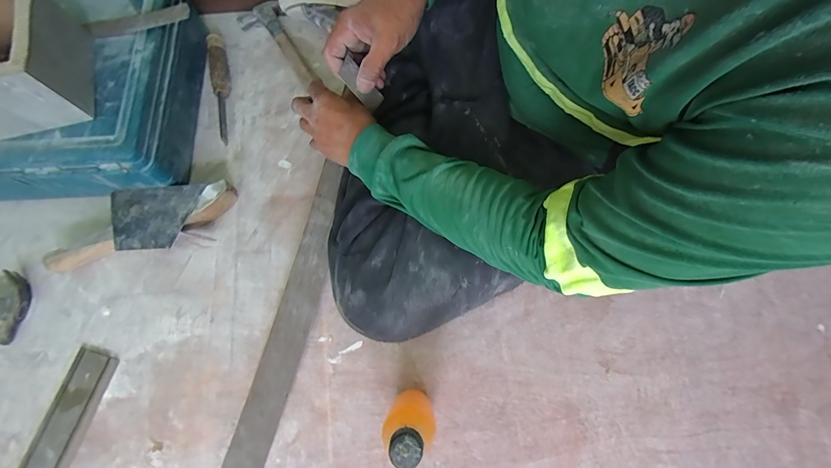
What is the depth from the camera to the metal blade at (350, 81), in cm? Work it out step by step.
Opposite edges: (343, 60), (376, 109)
Physical span across the view ≈ 7.6 cm
Span in pixels = sqrt((376 - 343)^2 + (109 - 60)^2) = 59 px
Focal length ≈ 360 px
Depth = focal length * physical span / span in pixels = 360 * 7.6 / 59 = 46.4 cm
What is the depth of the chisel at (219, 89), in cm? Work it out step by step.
Opposite edges: (211, 32), (227, 144)
Physical span across the view ≈ 18.8 cm
Span in pixels = sqrt((227 - 211)^2 + (144 - 32)^2) = 113 px
Depth = focal length * physical span / span in pixels = 360 * 18.8 / 113 = 59.9 cm
